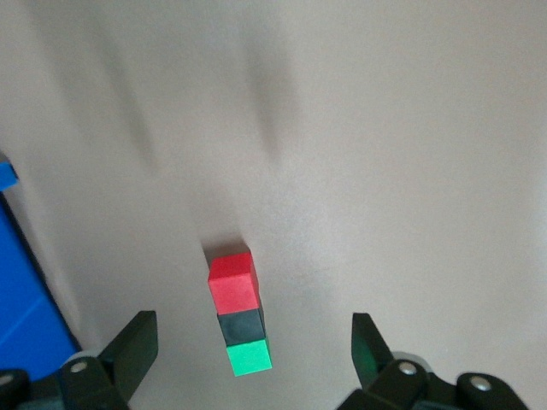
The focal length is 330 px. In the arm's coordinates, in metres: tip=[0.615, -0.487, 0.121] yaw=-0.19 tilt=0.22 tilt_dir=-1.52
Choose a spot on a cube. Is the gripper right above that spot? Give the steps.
Cube: at (236, 289)
Going straight down, the gripper lands at: (255, 245)
Error right in the image ≈ -0.014 m
Error up in the image ≈ -0.014 m
Image right, in the arm's axes = (cos(yaw), sin(yaw)) = (cos(-0.19), sin(-0.19)) = (0.982, -0.189)
Image up, in the arm's axes = (-sin(yaw), cos(yaw)) = (0.189, 0.982)
Move = error right × image right + error up × image up = -0.014 × (0.982, -0.189) + (-0.014) × (0.189, 0.982) = (-0.016, -0.011) m
New position = tip + move = (0.615, -0.487) + (-0.016, -0.011) = (0.599, -0.498) m
Length of the move = √((-0.016)² + (-0.011)²) = 0.019 m
Lined up (within 0.02 m)? 0.019 < 0.02, so yes
